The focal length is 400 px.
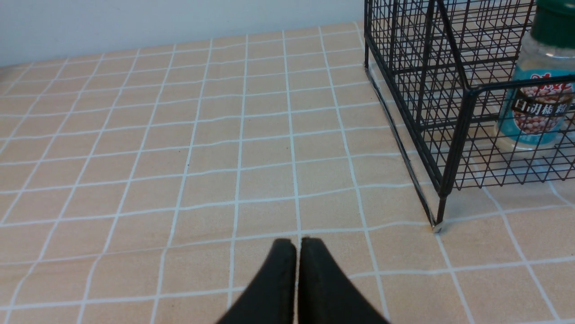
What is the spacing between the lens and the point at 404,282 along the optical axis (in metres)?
0.26

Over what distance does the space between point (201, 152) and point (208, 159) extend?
15mm

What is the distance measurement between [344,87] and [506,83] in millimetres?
240

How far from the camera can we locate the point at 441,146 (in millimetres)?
349

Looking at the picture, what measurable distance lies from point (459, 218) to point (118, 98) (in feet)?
1.23

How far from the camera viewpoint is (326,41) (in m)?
0.52

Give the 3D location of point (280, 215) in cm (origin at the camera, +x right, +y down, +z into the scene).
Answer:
(-0.7, 3.7, 30.9)

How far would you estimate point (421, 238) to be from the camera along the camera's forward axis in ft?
0.93

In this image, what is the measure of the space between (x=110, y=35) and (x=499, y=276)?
529 mm

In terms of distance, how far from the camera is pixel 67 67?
1.729ft

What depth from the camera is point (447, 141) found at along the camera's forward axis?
13.27 inches

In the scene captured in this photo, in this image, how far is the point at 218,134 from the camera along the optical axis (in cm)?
39.3

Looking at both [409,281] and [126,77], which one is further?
[126,77]

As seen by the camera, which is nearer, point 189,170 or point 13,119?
point 189,170

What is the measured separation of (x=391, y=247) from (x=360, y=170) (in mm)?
80

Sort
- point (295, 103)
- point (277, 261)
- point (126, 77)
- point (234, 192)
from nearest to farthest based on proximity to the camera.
point (277, 261), point (234, 192), point (295, 103), point (126, 77)

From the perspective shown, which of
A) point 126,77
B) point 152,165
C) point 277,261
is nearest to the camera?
point 277,261

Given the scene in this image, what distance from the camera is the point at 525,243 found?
0.894 ft

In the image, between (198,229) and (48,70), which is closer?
(198,229)

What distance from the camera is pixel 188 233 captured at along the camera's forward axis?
11.95 inches

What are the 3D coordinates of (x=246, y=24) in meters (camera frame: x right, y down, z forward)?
(-0.057, -0.191, 0.548)

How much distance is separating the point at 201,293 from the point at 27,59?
47.9cm

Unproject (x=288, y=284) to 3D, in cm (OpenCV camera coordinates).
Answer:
(0.0, 2.6, 8.9)
